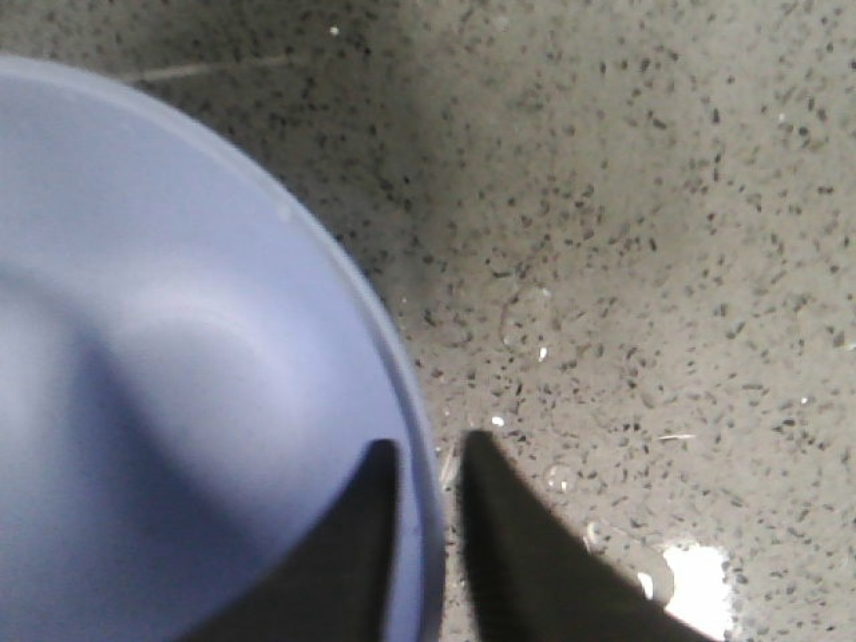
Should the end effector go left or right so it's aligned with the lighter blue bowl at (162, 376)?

left

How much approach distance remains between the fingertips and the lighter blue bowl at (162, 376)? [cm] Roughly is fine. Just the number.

5

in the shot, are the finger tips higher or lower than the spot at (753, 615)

higher

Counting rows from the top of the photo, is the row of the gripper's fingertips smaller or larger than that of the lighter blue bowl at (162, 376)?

larger

